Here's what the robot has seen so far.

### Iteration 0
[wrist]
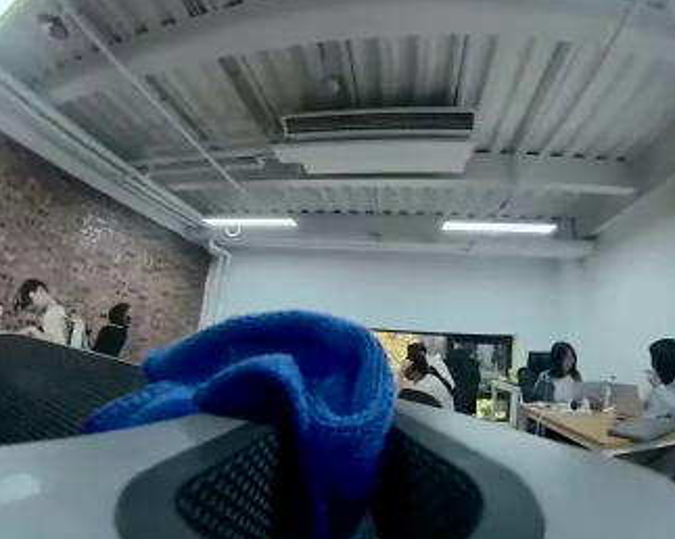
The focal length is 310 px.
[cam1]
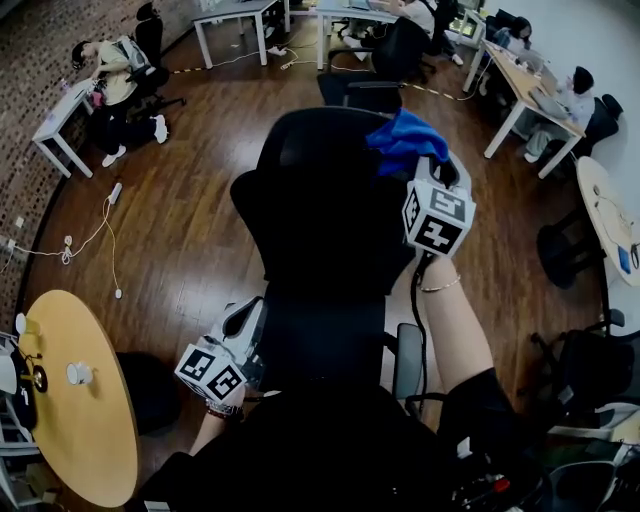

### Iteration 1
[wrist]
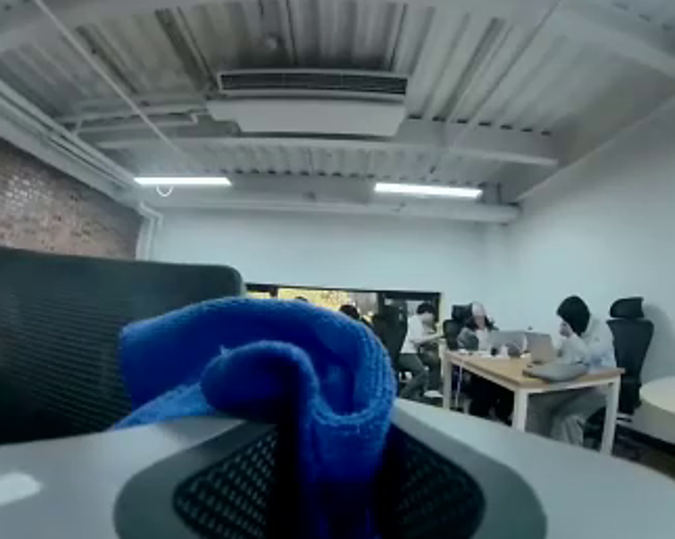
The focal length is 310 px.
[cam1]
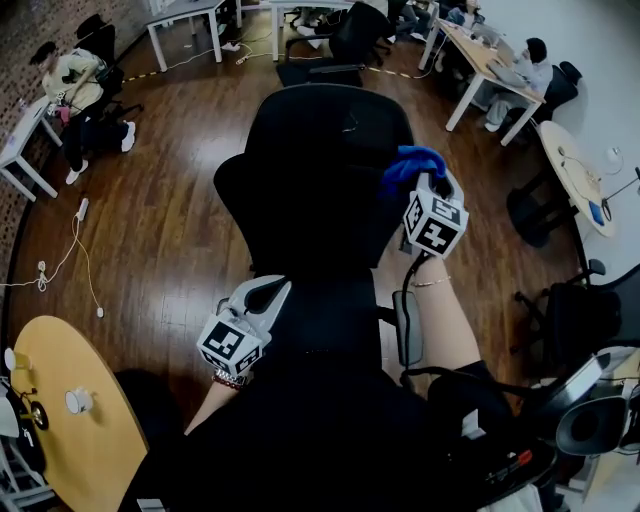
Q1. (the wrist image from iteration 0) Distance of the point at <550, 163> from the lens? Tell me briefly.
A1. Looks like 2.55 m.

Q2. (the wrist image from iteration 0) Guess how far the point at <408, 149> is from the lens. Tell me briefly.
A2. It's about 2.29 m away.

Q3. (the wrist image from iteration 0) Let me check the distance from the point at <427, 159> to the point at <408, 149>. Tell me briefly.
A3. Close to 0.22 m.

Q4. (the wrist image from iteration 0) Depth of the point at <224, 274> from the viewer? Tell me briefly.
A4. The camera is 5.02 m from the point at <224, 274>.

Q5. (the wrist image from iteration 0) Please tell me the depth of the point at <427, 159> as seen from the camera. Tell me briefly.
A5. I'd say 2.41 m.

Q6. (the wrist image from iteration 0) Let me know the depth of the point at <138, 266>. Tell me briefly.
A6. 3.70 m.

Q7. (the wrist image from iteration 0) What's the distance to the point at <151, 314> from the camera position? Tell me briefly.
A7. I'd estimate 3.97 m.

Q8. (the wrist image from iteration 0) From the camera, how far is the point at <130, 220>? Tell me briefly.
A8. Around 3.50 m.

